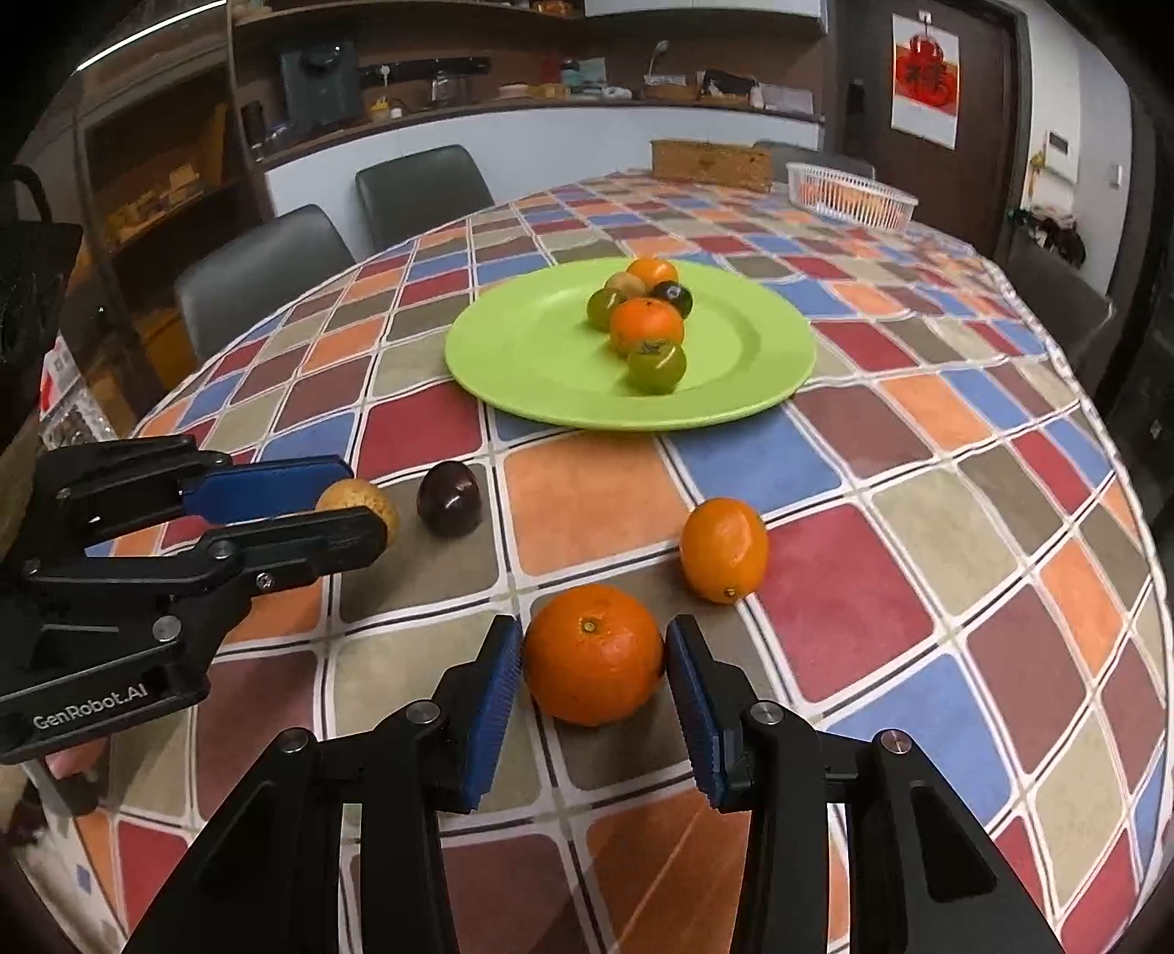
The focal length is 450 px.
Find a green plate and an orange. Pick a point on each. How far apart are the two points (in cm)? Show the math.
Green plate: at (528, 366), depth ≈ 24.2 cm
Orange: at (591, 653), depth ≈ 10.3 cm
Gap across the image ≈ 11.8 cm
Depth gap = 24.2 − 10.3 = 13.9 cm
Total distance = √(gap across the image² + depth gap²) = √(11.8² + 13.9²) = 18.2 cm
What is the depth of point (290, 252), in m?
0.640
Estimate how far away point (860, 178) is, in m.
0.623
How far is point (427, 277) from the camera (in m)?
0.395
